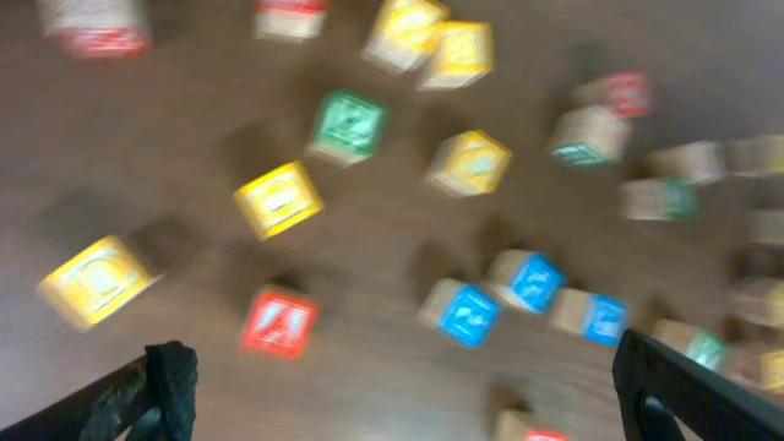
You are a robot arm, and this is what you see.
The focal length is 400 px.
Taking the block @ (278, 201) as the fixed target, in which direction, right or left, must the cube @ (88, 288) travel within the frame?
Right
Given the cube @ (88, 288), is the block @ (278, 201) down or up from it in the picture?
Up
